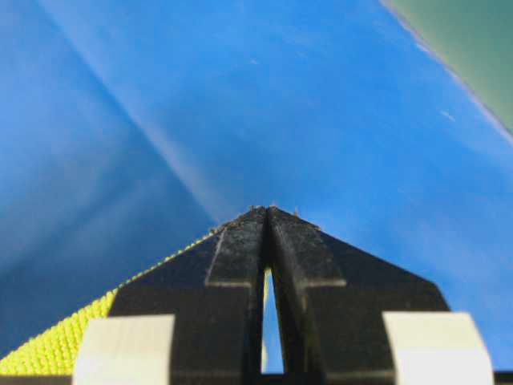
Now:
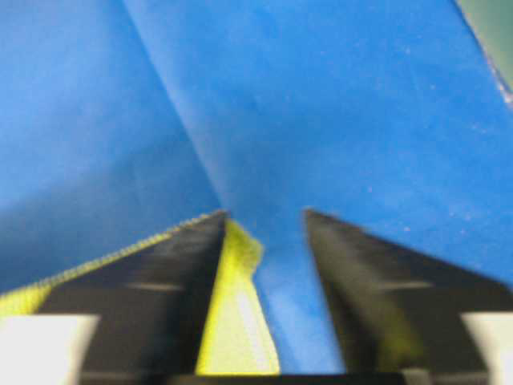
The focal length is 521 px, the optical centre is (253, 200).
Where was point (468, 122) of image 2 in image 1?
out of view
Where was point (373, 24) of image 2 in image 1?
out of view
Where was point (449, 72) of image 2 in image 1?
out of view
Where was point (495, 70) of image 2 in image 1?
out of view
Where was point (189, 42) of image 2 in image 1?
out of view
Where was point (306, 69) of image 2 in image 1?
out of view
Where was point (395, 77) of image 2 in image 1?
out of view
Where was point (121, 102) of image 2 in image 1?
out of view
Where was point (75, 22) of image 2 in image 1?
out of view
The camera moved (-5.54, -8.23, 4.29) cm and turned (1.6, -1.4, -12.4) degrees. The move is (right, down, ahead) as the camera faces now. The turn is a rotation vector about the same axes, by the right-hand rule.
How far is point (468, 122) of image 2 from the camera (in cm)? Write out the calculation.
In image 1: out of view, so can't triangulate
Depth ≈ 28.9 cm
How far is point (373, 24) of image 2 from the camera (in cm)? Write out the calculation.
In image 1: out of view, so can't triangulate
Depth ≈ 30.1 cm
